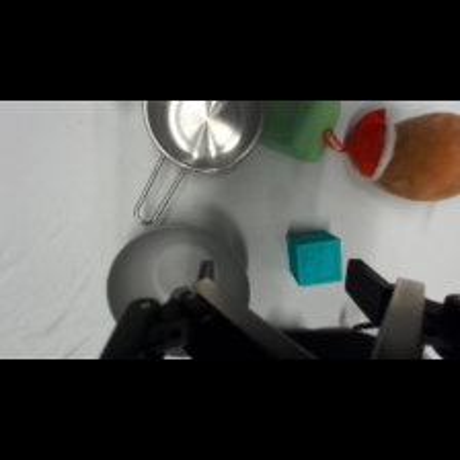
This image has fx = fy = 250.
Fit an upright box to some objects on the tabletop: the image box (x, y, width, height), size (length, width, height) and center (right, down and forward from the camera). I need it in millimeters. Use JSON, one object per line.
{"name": "teal cube", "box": [288, 232, 55, 56], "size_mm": [65, 63, 44], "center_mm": [111, 36, 335]}

